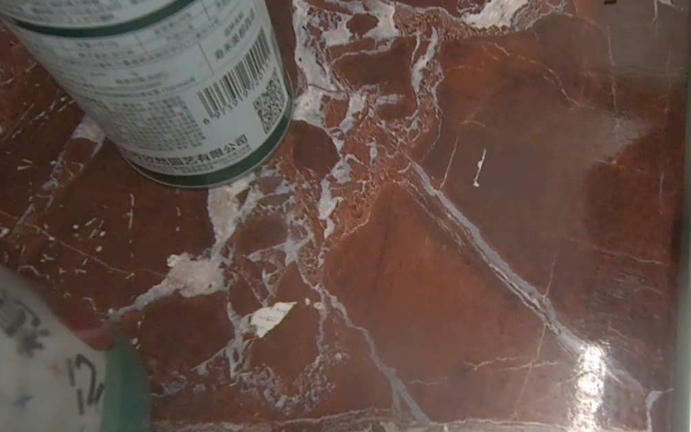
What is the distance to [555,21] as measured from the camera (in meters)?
0.222

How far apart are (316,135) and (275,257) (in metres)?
0.054

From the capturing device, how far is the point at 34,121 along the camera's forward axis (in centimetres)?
22.4

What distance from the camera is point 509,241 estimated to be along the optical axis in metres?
0.176

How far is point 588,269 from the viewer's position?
16.7 centimetres

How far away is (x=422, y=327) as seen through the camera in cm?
16.6

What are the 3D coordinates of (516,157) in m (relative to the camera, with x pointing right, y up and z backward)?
(0.073, 0.023, -0.192)

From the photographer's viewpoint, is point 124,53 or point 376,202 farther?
point 376,202

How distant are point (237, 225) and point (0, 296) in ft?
0.278

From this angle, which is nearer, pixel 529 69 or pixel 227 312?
pixel 227 312

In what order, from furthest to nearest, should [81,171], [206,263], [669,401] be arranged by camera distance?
1. [81,171]
2. [206,263]
3. [669,401]

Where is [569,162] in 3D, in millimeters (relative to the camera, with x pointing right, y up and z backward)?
(95, 21, -189)

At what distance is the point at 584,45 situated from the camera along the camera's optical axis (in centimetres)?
21.4

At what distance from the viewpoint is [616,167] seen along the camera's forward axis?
185 mm

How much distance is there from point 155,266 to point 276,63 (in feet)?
0.277

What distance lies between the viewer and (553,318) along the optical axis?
161 mm

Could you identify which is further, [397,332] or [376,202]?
[376,202]

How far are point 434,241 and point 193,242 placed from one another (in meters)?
0.093

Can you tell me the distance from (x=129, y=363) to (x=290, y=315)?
2.09 inches

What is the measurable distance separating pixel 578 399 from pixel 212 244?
0.480 ft

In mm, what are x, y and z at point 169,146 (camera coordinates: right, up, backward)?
(-59, 21, -179)

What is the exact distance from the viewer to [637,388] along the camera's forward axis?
146mm

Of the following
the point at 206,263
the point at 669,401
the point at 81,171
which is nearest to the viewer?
the point at 669,401
